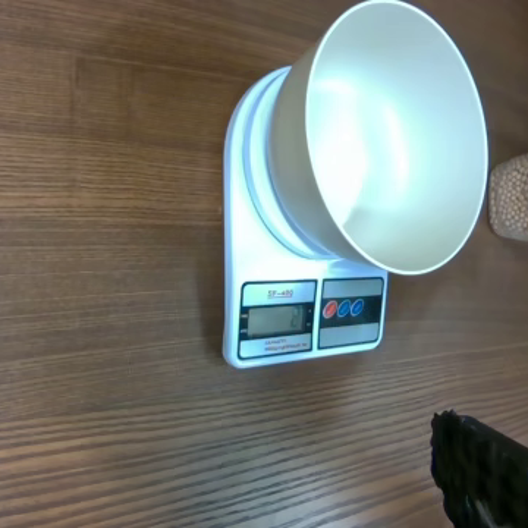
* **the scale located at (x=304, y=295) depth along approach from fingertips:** 236 mm
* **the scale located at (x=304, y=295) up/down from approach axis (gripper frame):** 103 mm down
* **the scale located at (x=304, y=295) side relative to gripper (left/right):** right
